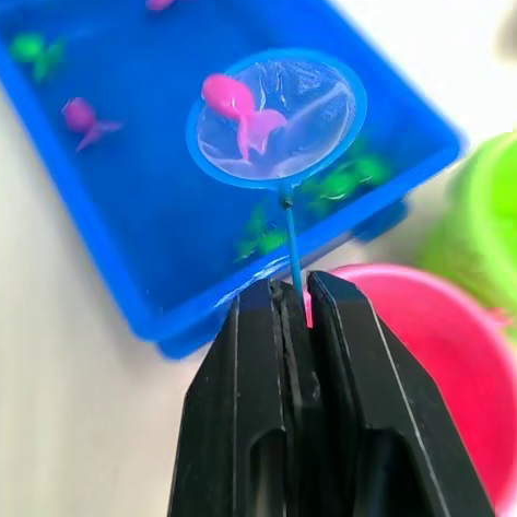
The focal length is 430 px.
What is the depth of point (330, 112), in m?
0.180
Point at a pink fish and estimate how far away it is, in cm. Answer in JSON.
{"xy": [230, 96], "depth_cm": 18.8}
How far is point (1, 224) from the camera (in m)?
0.279
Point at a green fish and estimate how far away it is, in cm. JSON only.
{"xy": [28, 47], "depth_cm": 30.7}
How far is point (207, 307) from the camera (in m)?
0.211
